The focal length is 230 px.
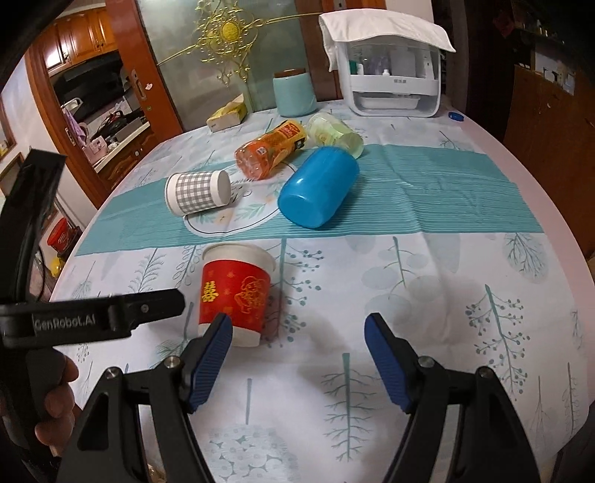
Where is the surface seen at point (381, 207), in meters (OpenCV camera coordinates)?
(0.106, -0.062, 0.272)

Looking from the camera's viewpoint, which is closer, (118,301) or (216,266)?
(118,301)

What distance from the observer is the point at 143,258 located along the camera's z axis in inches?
11.71

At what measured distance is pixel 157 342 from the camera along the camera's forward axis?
0.21 m

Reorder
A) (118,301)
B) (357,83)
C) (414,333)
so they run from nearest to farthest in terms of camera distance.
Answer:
(118,301) → (414,333) → (357,83)

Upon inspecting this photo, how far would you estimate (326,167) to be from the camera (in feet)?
0.81

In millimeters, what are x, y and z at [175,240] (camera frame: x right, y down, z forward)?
(-185, -23, 307)

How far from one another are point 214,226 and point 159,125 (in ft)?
2.51

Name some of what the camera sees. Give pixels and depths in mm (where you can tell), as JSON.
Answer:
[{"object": "small blue bottle cap", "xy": [456, 116], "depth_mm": 435}, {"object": "white cloth", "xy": [386, 31]}, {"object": "pale teal ceramic jar", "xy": [294, 93], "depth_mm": 477}, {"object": "yellow tissue pack", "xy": [228, 116], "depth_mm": 558}, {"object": "white plastic organiser box", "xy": [394, 80], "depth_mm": 368}]

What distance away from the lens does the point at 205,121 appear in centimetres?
70.3

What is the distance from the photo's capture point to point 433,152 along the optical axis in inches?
13.27

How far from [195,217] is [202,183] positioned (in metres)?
0.07

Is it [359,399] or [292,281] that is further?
[292,281]

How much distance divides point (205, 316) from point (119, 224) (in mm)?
412

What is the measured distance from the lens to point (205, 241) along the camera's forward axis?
0.29 meters

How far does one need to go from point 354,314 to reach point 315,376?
6.5 centimetres

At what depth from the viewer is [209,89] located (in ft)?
1.99

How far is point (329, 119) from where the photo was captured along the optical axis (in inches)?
13.08
